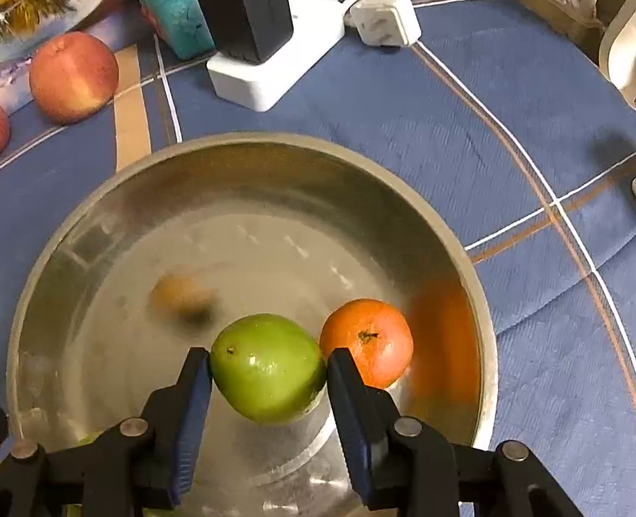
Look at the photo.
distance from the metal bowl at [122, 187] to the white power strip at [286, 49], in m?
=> About 0.139 m apart.
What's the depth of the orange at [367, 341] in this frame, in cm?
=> Looks like 13.7 cm.
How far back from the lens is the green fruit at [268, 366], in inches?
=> Its depth is about 4.1 in.
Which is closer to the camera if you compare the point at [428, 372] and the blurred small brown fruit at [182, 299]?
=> The nearer one is the point at [428, 372].
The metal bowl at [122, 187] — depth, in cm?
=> Approximately 17.5 cm.
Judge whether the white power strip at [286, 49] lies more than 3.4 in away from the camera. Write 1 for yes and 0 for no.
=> 1
